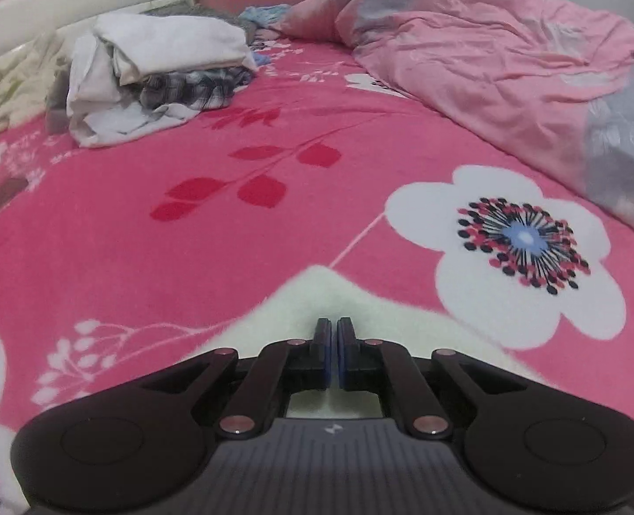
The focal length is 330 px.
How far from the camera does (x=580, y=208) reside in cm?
28.6

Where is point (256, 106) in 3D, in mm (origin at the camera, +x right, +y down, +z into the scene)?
(-95, -231, 463)

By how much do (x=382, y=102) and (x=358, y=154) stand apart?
17.8 cm

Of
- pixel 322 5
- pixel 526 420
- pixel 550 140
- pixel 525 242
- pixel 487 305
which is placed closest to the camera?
pixel 526 420

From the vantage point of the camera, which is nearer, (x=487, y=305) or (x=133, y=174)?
(x=487, y=305)

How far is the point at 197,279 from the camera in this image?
0.712 feet

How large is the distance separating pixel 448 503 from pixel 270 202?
269mm

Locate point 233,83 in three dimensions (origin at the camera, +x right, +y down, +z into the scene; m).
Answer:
(-0.147, -0.298, 0.498)

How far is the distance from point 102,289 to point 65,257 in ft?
0.222

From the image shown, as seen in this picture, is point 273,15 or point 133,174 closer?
point 133,174

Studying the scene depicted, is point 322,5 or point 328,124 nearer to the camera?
point 328,124

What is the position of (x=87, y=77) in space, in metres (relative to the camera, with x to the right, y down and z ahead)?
(-0.350, -0.268, 0.349)

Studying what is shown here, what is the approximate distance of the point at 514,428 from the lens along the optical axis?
0.049m

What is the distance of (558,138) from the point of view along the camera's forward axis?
1.000 feet

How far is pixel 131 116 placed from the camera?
41.3 centimetres

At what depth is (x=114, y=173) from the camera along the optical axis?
31.9 centimetres

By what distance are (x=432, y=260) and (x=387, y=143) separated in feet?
0.640

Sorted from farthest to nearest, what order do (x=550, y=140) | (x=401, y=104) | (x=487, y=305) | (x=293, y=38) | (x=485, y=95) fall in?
1. (x=293, y=38)
2. (x=401, y=104)
3. (x=485, y=95)
4. (x=550, y=140)
5. (x=487, y=305)

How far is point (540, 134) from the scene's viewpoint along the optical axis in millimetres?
320

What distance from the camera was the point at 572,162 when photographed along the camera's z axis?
29.8cm

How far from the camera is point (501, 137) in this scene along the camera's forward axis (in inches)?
14.32

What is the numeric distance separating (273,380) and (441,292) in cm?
16.9

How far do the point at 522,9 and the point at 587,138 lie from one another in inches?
16.69
